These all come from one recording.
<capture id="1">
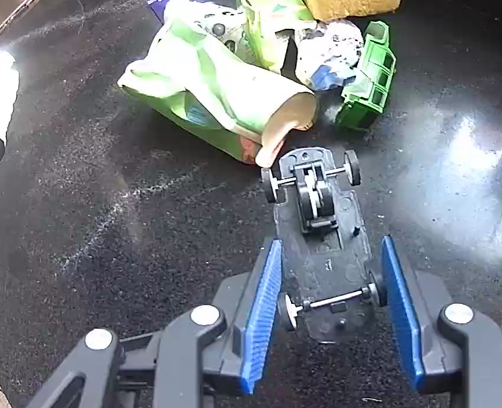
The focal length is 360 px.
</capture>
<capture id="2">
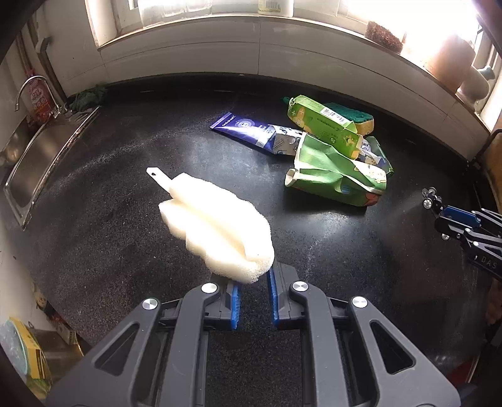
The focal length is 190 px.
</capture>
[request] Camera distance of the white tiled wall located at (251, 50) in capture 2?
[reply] The depth is 283 millimetres.
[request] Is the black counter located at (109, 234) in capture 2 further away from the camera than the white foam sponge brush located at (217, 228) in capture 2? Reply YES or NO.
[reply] YES
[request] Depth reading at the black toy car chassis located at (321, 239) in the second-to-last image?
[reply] That's 120 millimetres.
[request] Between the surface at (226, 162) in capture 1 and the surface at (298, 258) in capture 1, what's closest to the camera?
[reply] I'd say the surface at (298, 258) in capture 1.
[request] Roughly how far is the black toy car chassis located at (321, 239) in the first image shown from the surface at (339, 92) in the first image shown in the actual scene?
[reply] I'd say 150 millimetres.
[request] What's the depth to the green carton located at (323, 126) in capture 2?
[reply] That's 242 millimetres.
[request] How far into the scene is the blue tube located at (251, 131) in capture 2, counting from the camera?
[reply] 282 millimetres from the camera.
